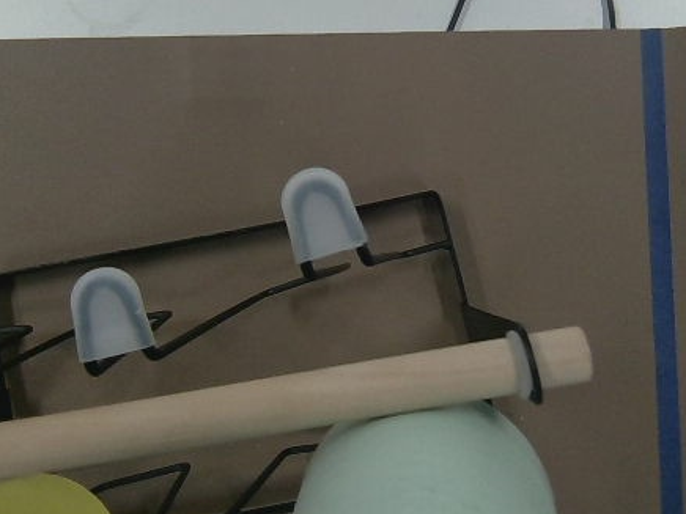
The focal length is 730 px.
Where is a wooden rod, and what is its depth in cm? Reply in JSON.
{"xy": [477, 370], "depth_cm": 18.5}
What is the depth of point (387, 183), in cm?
36.6
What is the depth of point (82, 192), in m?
0.372
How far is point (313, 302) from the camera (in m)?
0.361
